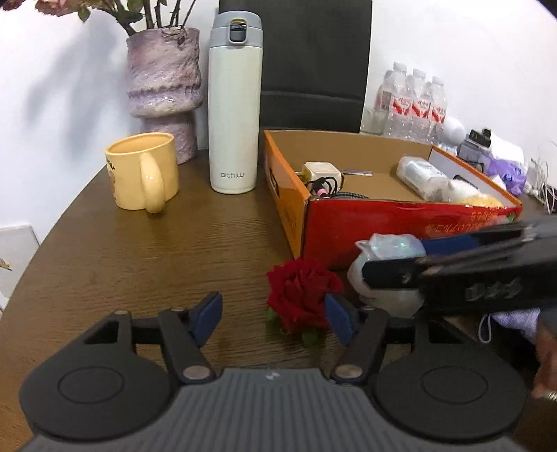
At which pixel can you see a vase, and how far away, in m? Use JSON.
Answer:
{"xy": [163, 80], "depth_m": 0.315}

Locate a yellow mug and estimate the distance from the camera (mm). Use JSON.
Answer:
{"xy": [143, 170], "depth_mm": 246}

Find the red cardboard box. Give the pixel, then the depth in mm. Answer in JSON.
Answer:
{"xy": [383, 222], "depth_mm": 199}

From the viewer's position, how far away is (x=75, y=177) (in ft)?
1.544

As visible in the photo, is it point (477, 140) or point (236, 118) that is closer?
point (236, 118)

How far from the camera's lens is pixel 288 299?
0.562 ft

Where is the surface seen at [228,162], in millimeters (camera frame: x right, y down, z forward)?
(-57, -91, 310)

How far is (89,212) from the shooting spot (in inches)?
11.35

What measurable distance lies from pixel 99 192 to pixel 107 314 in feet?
0.817

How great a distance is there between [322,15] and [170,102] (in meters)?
0.286

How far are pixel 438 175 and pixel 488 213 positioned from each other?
0.157 m

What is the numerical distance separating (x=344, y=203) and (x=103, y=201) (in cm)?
32.3

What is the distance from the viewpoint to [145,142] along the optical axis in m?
0.321

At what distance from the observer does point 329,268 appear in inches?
8.79

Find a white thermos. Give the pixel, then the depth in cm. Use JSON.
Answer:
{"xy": [235, 104], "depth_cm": 27.0}

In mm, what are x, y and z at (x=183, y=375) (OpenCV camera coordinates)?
(-24, 36, 58)

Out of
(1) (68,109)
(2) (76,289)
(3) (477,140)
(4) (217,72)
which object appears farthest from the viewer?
(3) (477,140)

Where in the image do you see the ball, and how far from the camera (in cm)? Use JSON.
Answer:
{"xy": [389, 243], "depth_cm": 18.2}

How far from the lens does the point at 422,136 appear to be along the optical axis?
0.543 meters

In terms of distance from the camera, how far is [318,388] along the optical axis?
0.175 ft

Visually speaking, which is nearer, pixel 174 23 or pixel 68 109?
pixel 174 23

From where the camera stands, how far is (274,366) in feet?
0.504
